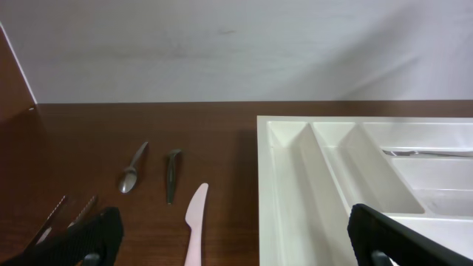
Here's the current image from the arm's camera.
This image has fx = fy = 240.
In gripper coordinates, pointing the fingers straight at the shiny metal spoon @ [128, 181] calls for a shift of 16.0 cm to the left and 14.7 cm down.
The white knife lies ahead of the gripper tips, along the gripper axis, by 15.7 cm.
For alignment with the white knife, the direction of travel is left.
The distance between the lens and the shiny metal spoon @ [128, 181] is 35.4 cm.
